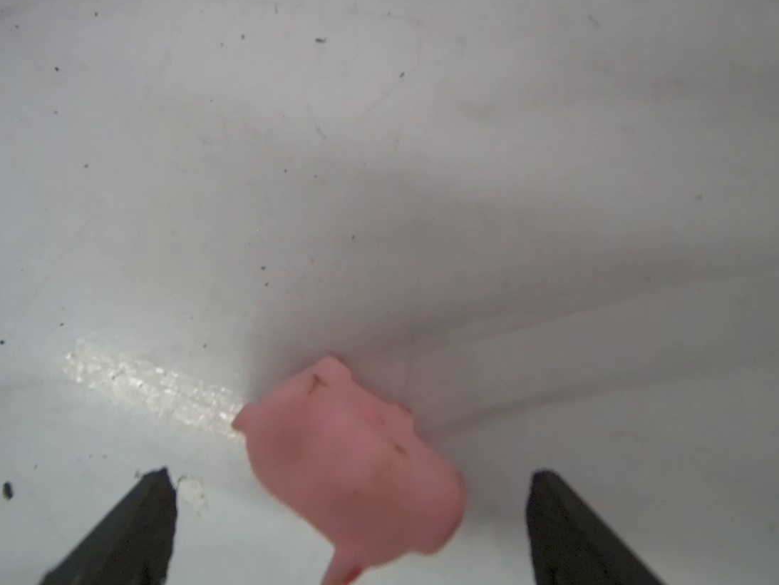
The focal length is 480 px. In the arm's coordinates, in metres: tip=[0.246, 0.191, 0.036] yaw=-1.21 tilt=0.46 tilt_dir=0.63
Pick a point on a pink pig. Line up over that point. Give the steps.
Pink pig: at (343, 460)
Spot straight below the gripper: (341, 497)
Error right in the picture: about 0.001 m
Error up in the picture: about 0.008 m
Picture right, in the arm's axes = (cos(yaw), sin(yaw)) = (cos(-1.21), sin(-1.21)) = (0.353, -0.936)
Picture up, in the arm's axes = (-sin(yaw), cos(yaw)) = (0.936, 0.353)
Move = error right * picture right + error up * picture up = 0.001 * (0.353, -0.936) + 0.008 * (0.936, 0.353) = (0.008, 0.002) m
Goal = tip + move = (0.246, 0.191) + (0.008, 0.002) = (0.254, 0.193) m
Length of the move = sqrt(0.008^2 + 0.002^2) = 0.008 m
Lined up already (within 0.02 m)? 0.008 < 0.02, so yes
